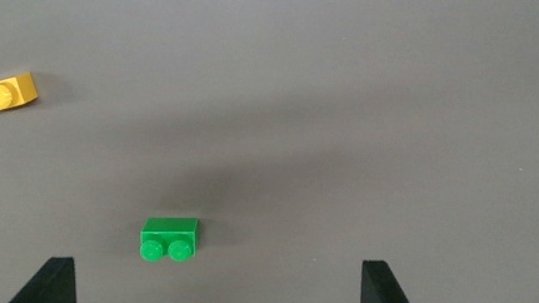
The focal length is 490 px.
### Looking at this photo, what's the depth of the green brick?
21.8 inches, roughly.

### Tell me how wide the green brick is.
roughly 2.6 inches

